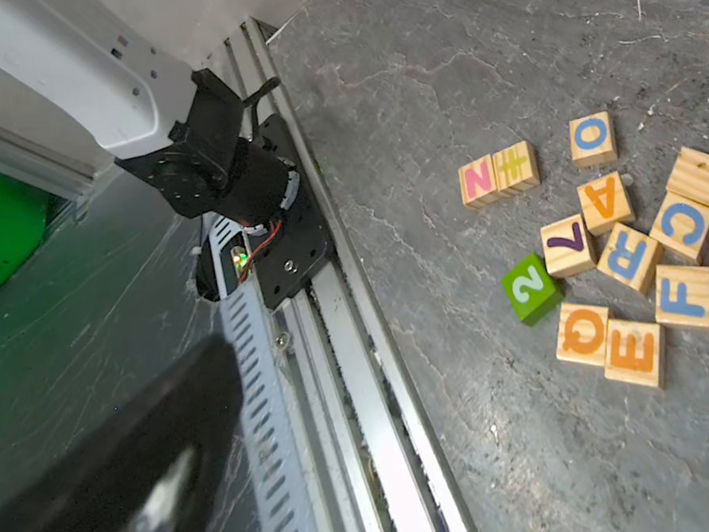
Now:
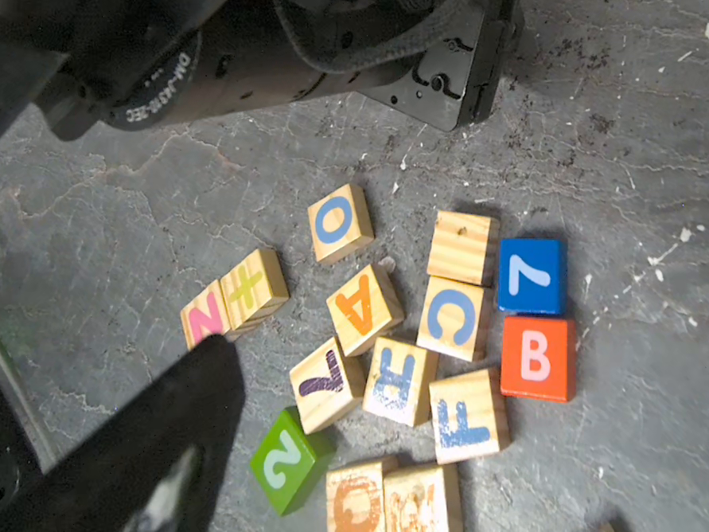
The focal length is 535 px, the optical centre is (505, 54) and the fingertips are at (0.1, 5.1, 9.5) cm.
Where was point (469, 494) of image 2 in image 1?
[673, 357]
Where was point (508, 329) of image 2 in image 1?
out of view
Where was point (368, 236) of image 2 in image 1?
[615, 155]
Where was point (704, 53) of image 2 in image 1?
out of view
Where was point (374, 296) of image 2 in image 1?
[618, 193]
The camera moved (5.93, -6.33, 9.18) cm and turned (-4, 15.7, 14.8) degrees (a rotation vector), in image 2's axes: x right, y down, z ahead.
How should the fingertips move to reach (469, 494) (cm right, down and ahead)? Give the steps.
Same point in image 1: (673, 357)
Lens distortion: small
With the camera's turn undone = (673, 357) rotated by (4, -15.7, -14.8) degrees = (579, 264)
Parallax in y = 264 - 494 = -230 px
Pixels from centre = 264 - 54 = 210 px
Depth = (focal length · move down - pixels from centre · move ahead) / parallax = (535 · (-6.33) - 210 · 9.18) / (-230) = (-3386.55 - 1927.8) / (-230) = -5314.35 / (-230) = 23.1 cm
Right of the camera ≈ -1.5 cm
Down from the camera ≈ 17.7 cm
From the fingertips = (right, down, depth) - fingertips = (-1.5, 17.7, 23.1) - (0.1, 5.1, 9.5) = (-1.6, 12.6, 13.6) cm
Would closing now pinch that exact spot? no
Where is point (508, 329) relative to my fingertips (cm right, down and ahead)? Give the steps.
Same point in image 1: out of view, so can't triangulate
Depth ≈ 24.0 cm
Right of the camera ≈ 0.1 cm
Down from the camera ≈ 11.5 cm
From the fingertips = (right, down, depth) - fingertips = (0.1, 11.5, 24.0) - (0.1, 5.1, 9.5) = (0.0, 6.4, 14.5) cm
Would closing now pinch that exact spot? no
